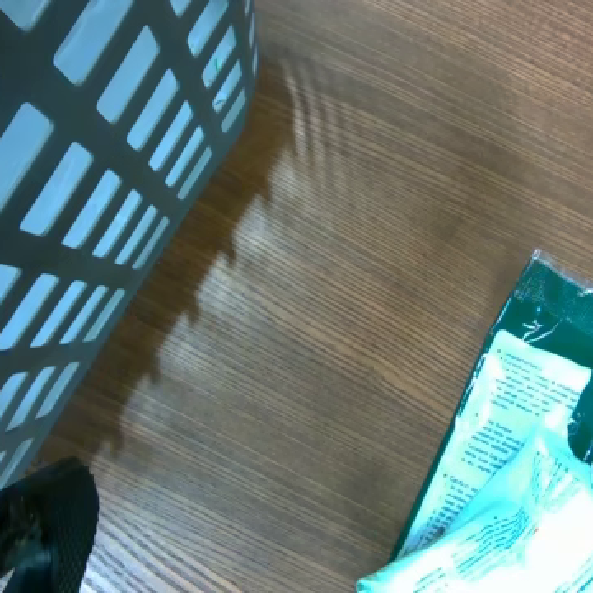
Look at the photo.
Which way, and how far, should the hand shift sideways to be centered on the grey lattice basket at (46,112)?
Left: 7.5cm.
If the end effector travels 13cm straight along where it's pointed, does it stop short of the grey lattice basket?
No.
How far are the pincers' tips from the packet at (592,371)?
20.8cm.
How far above or below the gripper's pointing line is the grey lattice basket in the wrist camera image?
Up: 5.7cm.
